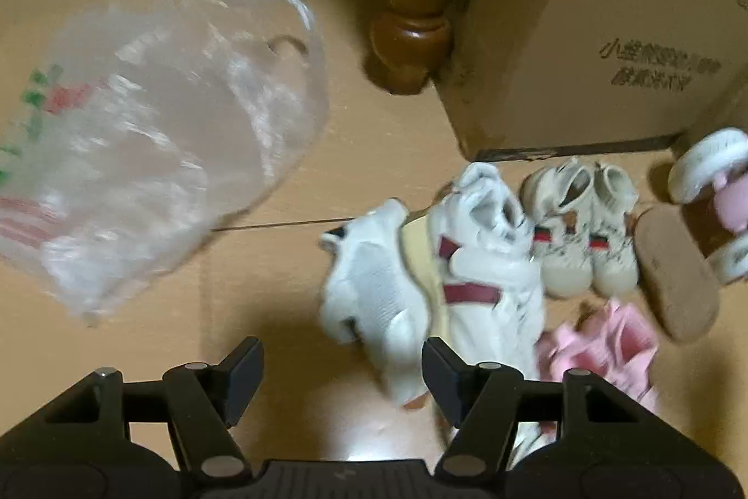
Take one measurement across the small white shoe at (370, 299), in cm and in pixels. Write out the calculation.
Physical size ≈ 13.6 cm
Edges: (353, 219), (391, 398)
Size in the image = √((391 − 353)² + (398 − 219)²) = 183 px
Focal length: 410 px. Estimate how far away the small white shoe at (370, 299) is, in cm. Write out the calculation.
Distance = focal length × physical size / size in the image = 410 × 13.6 / 183 = 30.5 cm
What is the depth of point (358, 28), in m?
0.48
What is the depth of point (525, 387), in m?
0.09
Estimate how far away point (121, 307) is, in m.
0.33
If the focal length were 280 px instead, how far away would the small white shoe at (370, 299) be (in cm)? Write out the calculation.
Distance = focal length × physical size / size in the image = 280 × 13.6 / 183 = 20.8 cm
